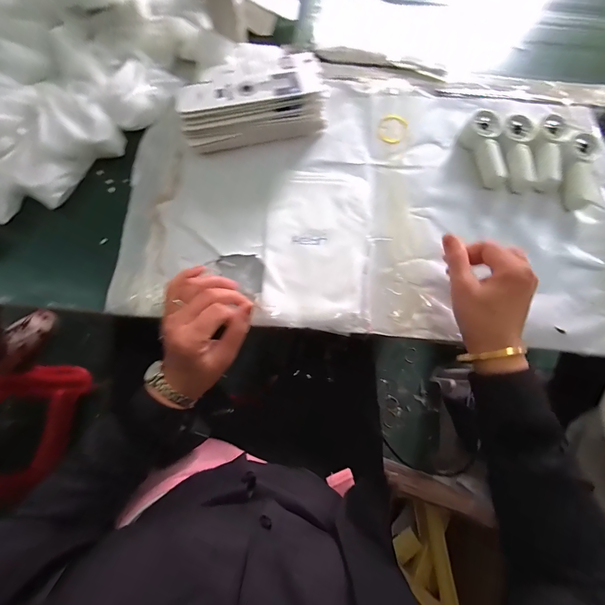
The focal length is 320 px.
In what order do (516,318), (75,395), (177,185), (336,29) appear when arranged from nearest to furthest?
1. (516,318)
2. (177,185)
3. (336,29)
4. (75,395)

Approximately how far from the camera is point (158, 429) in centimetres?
37.4

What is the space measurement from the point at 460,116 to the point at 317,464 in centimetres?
59.8

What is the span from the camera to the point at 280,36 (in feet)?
1.814

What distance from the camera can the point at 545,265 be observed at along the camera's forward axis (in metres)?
0.451

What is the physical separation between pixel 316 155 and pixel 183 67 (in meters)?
0.277

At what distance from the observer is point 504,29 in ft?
2.307

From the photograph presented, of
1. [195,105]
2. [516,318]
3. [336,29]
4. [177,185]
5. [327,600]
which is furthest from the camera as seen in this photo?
[336,29]

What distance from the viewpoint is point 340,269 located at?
43.2 centimetres

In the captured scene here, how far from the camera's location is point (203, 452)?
41.2cm

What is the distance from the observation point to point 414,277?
43.9 cm

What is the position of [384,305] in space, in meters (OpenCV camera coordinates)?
(0.107, 0.004, 0.424)

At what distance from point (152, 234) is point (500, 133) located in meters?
0.509

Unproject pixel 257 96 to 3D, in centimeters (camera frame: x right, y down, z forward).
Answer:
(-5.9, -27.0, 42.4)

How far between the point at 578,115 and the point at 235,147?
0.546 metres

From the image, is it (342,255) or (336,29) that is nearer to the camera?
(342,255)

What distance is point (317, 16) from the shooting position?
539 mm

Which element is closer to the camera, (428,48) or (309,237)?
(309,237)

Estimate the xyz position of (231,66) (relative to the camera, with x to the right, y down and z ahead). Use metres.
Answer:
(-0.097, -0.324, 0.445)

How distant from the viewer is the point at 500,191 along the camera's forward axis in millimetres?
473

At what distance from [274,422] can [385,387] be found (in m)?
0.646

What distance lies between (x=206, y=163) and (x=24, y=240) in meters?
0.260

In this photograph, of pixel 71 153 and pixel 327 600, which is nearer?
pixel 327 600
